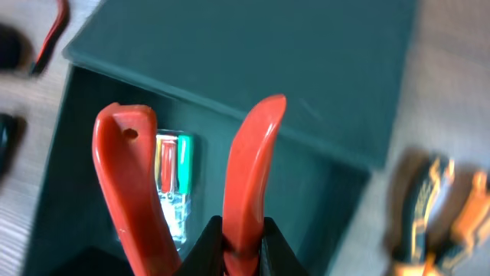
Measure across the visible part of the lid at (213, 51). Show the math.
Actual span ~ 19.6 cm
Opposite edges: (83, 28), (399, 85)
Span in the image = sqrt((399 - 83)**2 + (85 - 28)**2) = 321 px
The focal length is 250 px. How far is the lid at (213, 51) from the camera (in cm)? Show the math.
Depth = focal length * actual span / span in the image = 250 * 19.6 / 321 = 15.3 cm
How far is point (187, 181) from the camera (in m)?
0.22
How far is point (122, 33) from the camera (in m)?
0.15
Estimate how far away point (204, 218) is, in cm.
22.9
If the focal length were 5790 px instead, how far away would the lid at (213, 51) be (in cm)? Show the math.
Depth = focal length * actual span / span in the image = 5790 * 19.6 / 321 = 353.5 cm
